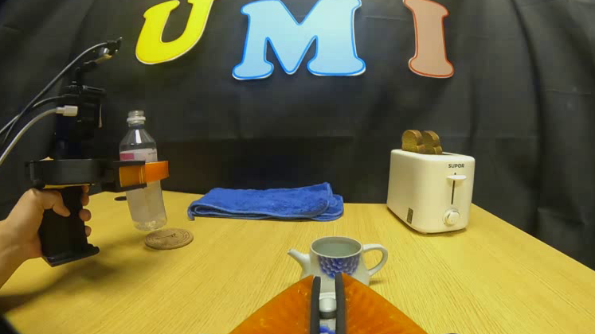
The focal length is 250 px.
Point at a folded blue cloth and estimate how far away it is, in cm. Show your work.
Position in the image: (264, 201)
Endpoints: (193, 201), (342, 201)
Span in the image = 342 - 193 = 149 px
Physical span ~ 35.7 cm
Depth = focal length * physical span / span in the image = 250 * 35.7 / 149 = 59.9 cm
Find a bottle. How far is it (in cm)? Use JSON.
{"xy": [147, 206], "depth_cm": 31.0}
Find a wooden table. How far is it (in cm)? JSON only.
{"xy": [514, 304], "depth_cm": 19.0}
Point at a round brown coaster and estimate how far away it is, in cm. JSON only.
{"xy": [169, 238], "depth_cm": 38.5}
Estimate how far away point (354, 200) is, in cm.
69.1
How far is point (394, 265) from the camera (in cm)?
34.0
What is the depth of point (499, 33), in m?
0.573
